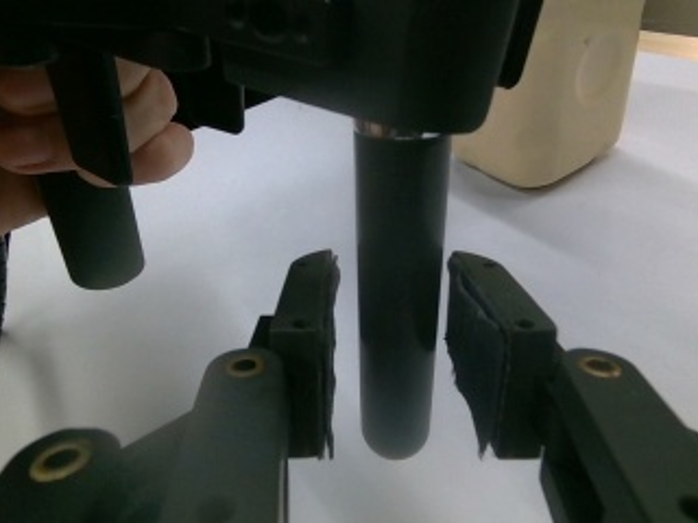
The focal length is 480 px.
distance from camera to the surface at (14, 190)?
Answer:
14.1cm
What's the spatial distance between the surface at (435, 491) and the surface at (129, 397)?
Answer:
14.3cm
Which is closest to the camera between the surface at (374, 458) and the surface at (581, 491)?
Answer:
the surface at (581, 491)
